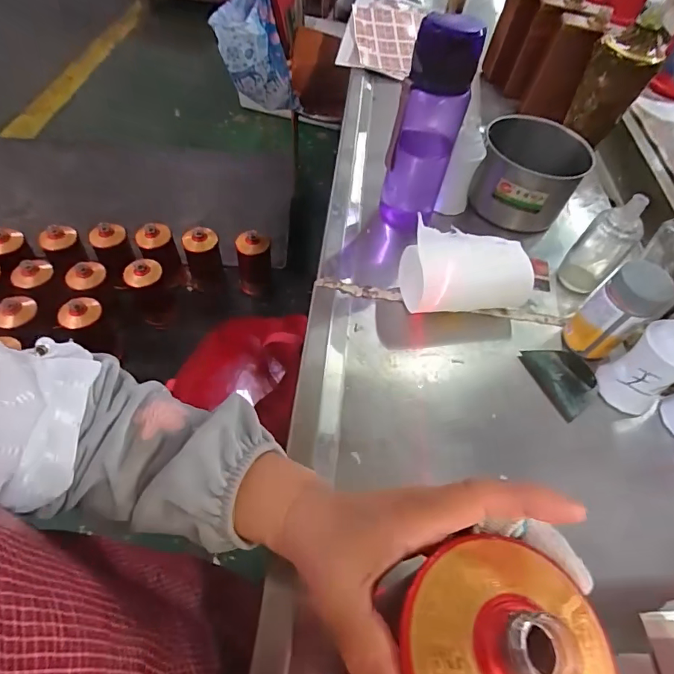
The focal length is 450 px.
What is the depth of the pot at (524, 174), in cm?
59.7
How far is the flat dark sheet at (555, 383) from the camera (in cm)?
47.4
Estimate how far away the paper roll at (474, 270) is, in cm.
50.9
